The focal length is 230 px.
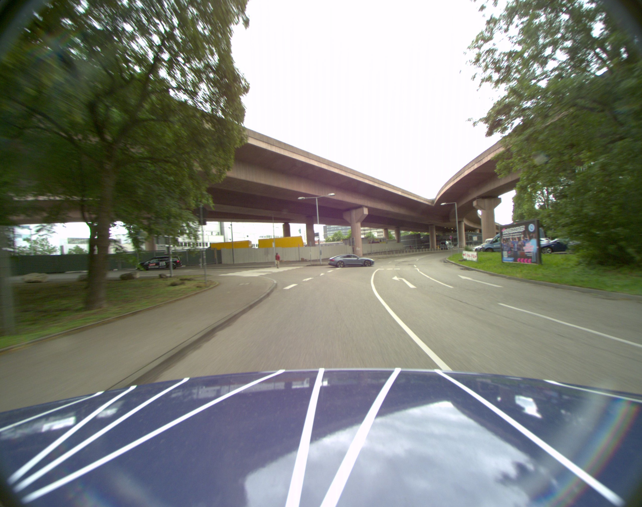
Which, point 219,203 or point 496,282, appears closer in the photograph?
point 496,282

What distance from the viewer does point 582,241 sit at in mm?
9258

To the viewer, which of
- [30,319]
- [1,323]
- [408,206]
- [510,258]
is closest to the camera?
[1,323]

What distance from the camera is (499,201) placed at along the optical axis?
38.8 meters

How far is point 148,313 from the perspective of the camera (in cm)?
656

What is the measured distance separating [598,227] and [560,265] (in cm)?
267

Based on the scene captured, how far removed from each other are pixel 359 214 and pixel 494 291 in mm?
37974

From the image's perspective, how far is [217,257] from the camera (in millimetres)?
35143

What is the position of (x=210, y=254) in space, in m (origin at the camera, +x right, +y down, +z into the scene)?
(-17.29, -0.29, 34.82)

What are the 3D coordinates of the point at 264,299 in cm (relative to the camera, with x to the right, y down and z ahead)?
(-205, 155, 797)

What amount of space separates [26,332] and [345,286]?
964 cm

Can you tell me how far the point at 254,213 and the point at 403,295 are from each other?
43849 mm

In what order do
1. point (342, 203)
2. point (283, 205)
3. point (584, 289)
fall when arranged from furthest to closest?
point (283, 205) → point (342, 203) → point (584, 289)

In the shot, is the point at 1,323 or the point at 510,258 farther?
the point at 510,258

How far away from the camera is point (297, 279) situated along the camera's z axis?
48.1 ft

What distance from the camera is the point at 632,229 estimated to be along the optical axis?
8.37 meters

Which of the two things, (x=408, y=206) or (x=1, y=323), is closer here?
(x=1, y=323)

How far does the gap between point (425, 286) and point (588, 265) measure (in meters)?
7.64

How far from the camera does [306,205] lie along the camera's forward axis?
5179 centimetres

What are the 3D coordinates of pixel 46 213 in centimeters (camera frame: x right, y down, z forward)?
(-1540, -239, 1261)

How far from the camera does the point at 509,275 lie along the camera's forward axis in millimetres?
11360

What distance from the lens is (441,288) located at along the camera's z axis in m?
9.26

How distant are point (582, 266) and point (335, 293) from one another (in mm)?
11502
